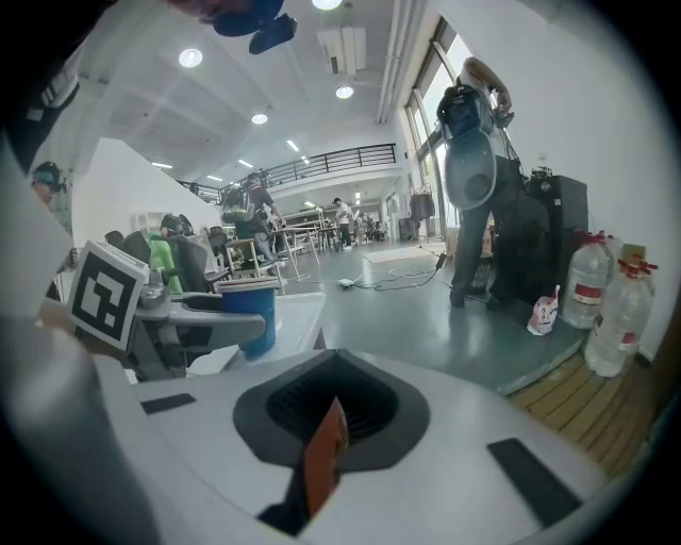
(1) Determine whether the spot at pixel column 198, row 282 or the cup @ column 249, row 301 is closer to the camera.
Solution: The cup @ column 249, row 301.
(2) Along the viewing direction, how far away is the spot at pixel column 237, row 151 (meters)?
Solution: Approximately 5.169 meters.
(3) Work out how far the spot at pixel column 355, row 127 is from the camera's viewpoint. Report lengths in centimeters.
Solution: Approximately 478.1 centimeters.
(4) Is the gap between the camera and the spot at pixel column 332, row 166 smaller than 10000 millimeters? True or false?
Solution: True.
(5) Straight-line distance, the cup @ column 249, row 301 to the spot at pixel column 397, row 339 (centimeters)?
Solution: Approximately 90.5 centimeters.
